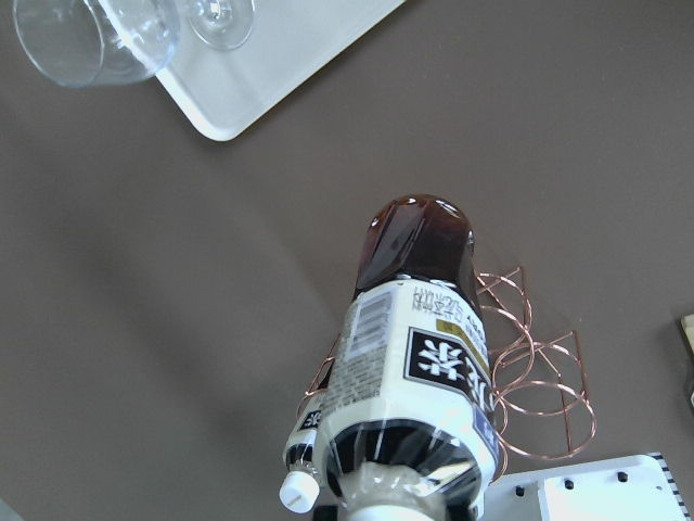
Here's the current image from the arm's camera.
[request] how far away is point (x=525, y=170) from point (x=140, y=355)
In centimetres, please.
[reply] Straight line: 57.9 cm.
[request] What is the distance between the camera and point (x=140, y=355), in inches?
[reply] Looks like 28.6 in.
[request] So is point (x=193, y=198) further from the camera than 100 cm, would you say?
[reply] No.
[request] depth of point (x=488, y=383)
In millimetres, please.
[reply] It's 182 mm away.
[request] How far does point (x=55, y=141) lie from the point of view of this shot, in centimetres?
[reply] Looks like 58.6 cm.
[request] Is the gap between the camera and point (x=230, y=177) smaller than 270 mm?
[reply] No.
